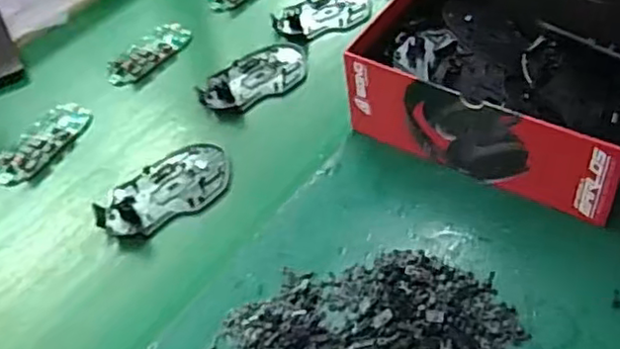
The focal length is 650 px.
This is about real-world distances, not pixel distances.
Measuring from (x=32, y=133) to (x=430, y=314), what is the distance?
41.9 centimetres

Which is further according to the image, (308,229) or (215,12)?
(215,12)

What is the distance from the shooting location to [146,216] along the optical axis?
577 millimetres

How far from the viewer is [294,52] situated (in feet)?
2.300

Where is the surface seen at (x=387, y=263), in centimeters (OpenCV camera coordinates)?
(6.1, 6.7, 49.3)

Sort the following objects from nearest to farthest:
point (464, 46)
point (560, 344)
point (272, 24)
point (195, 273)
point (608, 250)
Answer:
point (560, 344) → point (608, 250) → point (195, 273) → point (464, 46) → point (272, 24)

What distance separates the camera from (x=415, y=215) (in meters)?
0.523

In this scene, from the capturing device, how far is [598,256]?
0.481 metres

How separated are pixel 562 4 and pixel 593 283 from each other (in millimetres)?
262

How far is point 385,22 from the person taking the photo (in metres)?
0.567

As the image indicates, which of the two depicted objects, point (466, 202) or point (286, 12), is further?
point (286, 12)

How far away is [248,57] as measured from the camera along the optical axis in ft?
2.303

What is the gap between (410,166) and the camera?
559 mm

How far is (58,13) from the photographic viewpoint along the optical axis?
2.713 ft

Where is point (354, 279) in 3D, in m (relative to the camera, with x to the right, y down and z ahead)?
(0.037, 0.078, 0.494)

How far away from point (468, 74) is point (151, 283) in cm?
31.5

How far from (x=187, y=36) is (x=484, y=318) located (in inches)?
18.16

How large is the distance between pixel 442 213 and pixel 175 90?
0.310 m

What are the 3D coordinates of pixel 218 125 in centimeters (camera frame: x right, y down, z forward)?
(-8.2, -4.8, 64.3)

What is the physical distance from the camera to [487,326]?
0.450 metres

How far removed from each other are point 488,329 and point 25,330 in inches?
13.36

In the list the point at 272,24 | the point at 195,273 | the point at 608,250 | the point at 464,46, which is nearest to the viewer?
the point at 608,250

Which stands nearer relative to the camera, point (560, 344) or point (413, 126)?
point (560, 344)
